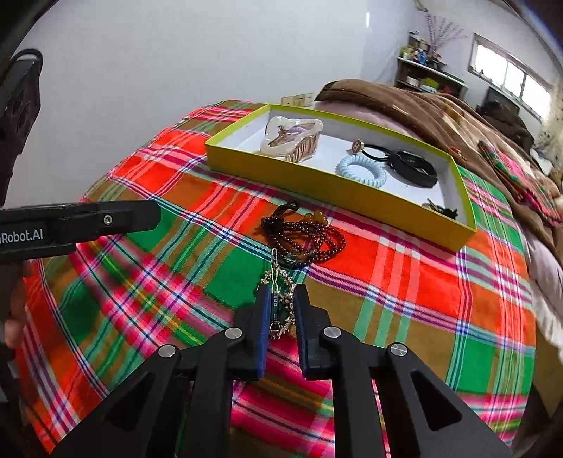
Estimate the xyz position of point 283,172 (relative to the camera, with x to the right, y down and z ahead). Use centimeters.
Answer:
(0.3, -5.6, 18.5)

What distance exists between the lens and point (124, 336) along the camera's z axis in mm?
111

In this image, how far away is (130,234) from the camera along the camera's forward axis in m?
0.169

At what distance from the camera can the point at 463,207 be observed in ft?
0.535

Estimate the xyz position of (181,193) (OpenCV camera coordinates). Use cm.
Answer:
(-10.0, -4.3, 20.1)

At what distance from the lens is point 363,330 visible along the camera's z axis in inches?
4.75

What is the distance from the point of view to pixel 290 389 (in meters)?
0.099

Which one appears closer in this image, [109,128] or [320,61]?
[109,128]

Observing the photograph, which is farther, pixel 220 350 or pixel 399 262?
pixel 399 262

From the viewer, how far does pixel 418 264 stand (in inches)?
5.88

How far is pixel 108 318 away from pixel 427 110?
763 millimetres

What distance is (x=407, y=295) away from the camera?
133 mm

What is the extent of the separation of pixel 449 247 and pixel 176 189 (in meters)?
0.277

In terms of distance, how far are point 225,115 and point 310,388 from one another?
1.312ft

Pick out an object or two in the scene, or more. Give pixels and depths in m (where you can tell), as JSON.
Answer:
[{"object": "black band", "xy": [415, 167]}, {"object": "gold chain pendant", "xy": [280, 299]}, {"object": "yellow-green box", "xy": [352, 189], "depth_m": 0.166}, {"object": "blue coil tie", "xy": [361, 173]}]

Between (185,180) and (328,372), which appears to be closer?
(328,372)

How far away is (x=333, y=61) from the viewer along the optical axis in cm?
103.1

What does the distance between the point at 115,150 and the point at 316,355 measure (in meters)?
0.970
